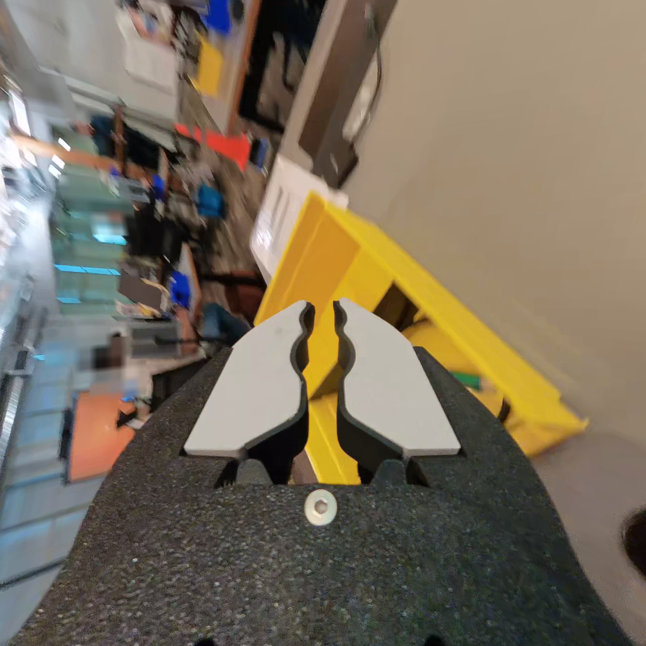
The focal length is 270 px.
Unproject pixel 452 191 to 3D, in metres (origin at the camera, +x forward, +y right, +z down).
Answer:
(0.272, 0.130, -0.132)

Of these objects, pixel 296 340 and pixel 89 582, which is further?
pixel 296 340

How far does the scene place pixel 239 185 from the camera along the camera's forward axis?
10.681 feet

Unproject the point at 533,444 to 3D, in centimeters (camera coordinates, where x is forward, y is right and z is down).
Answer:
(17.8, 13.9, 8.0)

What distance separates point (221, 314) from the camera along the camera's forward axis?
7.972ft

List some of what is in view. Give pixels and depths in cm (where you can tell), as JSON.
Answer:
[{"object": "table", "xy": [524, 140], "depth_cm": 22.4}, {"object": "yellow plastic bin", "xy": [454, 314]}, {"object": "white box", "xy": [279, 216], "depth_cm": 56.6}]

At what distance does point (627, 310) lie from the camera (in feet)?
0.58

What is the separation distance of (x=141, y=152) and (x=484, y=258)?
243.78 inches

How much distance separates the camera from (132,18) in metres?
2.61

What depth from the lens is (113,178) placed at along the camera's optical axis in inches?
113.91

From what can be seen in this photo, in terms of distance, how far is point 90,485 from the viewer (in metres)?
4.83

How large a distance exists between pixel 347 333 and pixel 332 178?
0.38m

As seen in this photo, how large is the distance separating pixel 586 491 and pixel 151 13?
437.5 cm

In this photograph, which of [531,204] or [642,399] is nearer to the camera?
[642,399]

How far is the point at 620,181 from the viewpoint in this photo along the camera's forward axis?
181 millimetres

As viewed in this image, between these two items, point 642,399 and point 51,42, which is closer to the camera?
point 642,399

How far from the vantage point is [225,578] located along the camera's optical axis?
42 mm

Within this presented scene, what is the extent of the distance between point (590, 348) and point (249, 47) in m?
1.68
